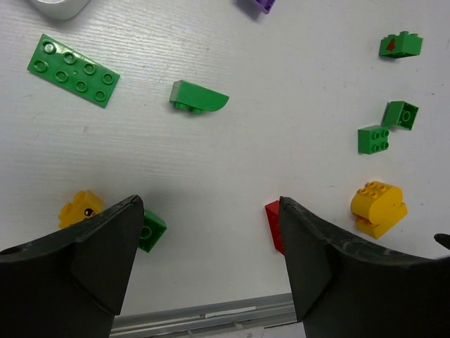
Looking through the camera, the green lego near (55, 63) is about 0.22 m away.
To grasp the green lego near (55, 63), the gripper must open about 0.03 m.
